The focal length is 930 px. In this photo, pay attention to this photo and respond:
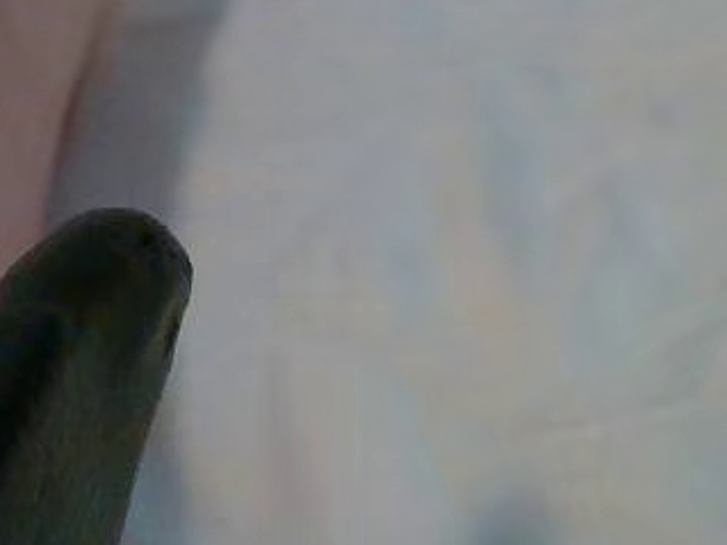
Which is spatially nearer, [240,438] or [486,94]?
[240,438]

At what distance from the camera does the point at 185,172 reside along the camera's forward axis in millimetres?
316

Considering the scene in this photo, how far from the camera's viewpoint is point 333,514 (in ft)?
0.731

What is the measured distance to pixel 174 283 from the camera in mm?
104

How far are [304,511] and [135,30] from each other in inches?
9.33

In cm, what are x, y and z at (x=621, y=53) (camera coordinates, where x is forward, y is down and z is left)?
(28.6, -6.8, -8.1)

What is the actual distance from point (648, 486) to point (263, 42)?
224mm

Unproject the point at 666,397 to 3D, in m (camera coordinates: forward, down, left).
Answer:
(0.212, 0.028, -0.068)

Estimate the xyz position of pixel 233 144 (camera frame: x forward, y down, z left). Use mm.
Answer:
(318, -43, 44)

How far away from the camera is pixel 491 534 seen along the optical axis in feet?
0.682

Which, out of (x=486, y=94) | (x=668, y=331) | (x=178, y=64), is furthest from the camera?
(x=178, y=64)

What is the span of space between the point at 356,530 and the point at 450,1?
0.643 feet

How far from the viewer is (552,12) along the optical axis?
0.310 meters

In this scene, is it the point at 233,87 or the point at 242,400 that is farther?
the point at 233,87

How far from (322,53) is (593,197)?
128mm

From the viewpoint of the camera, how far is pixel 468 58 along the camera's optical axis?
30.8cm

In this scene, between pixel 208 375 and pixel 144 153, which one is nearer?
pixel 208 375

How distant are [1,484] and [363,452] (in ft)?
0.556

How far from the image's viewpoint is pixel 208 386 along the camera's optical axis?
0.256m

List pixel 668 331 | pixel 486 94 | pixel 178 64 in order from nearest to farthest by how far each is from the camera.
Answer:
pixel 668 331
pixel 486 94
pixel 178 64

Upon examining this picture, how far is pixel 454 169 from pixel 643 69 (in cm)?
6.6

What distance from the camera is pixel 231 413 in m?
0.249

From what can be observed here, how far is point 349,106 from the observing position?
31.2 centimetres
